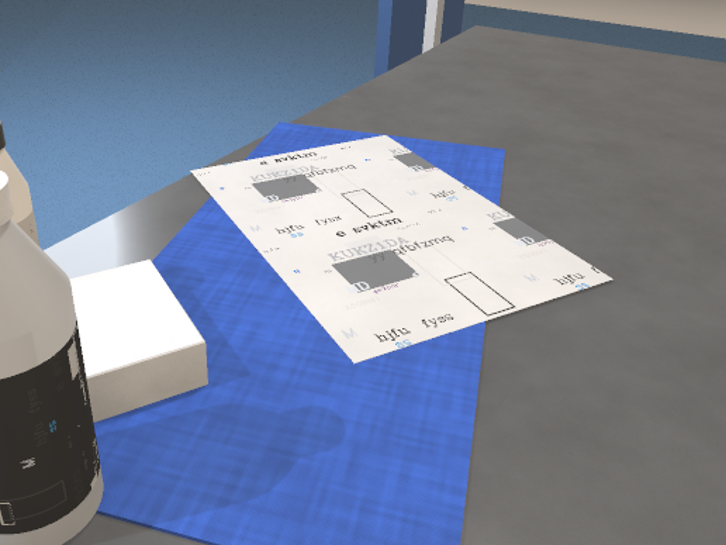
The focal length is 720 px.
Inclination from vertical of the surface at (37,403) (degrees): 0 degrees
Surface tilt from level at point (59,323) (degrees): 90 degrees
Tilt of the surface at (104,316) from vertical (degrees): 90 degrees
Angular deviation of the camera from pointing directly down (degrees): 57 degrees
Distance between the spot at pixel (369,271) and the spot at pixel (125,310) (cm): 18 cm
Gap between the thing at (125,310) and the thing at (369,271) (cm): 8 cm
